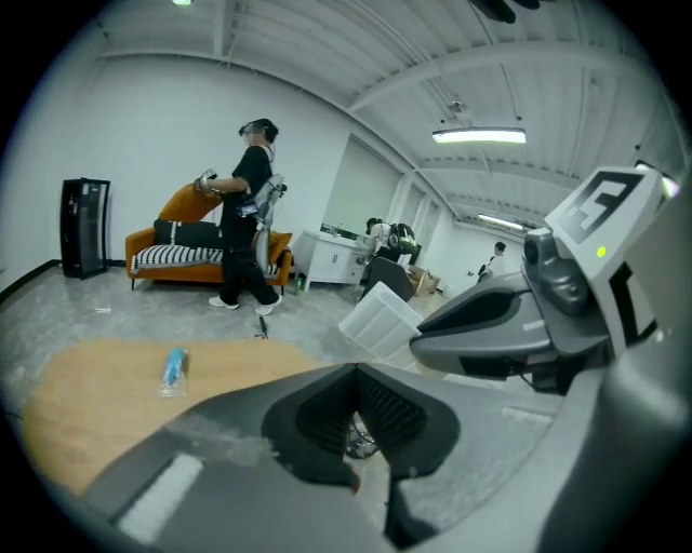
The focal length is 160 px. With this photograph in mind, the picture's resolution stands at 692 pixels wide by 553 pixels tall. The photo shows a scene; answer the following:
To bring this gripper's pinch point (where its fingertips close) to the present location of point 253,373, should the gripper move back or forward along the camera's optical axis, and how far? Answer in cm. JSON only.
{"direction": "forward", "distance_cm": 31.4}

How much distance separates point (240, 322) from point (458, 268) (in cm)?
571.5

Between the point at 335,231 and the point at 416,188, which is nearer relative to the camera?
the point at 335,231

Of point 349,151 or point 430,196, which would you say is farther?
point 430,196

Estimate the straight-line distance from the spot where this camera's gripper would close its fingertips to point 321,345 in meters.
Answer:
1.289

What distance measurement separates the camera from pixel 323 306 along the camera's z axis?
1.930m

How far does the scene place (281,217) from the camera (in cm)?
202.4

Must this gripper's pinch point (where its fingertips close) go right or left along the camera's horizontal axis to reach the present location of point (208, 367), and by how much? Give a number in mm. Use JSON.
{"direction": "left", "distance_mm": 441}

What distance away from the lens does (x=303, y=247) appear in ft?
7.450

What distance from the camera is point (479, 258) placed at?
14.044 feet

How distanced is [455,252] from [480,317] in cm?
584.6

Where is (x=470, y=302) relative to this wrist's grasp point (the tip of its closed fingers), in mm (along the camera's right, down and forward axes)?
(89, -37, 6)

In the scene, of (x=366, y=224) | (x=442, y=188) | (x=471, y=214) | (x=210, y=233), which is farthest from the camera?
(x=471, y=214)

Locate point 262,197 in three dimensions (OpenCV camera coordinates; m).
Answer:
(-0.639, -0.614, 1.004)

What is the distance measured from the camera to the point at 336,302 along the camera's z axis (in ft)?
6.961

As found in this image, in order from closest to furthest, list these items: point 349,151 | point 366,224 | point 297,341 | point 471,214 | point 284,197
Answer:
point 297,341 → point 284,197 → point 349,151 → point 366,224 → point 471,214

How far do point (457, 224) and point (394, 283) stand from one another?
4.986 m

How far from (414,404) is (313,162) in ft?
8.466

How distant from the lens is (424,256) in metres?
4.432

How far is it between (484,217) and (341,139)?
12.635 feet

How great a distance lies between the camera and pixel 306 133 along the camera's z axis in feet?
5.483

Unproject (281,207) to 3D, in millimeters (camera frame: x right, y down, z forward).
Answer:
(-933, -1001, 1966)

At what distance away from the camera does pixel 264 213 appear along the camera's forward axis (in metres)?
1.048

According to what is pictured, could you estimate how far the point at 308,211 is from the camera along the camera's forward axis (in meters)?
2.196

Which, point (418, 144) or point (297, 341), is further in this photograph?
point (418, 144)

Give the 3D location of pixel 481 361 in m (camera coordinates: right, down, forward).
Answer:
(0.079, 0.048, 0.079)

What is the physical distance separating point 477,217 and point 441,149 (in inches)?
125.35
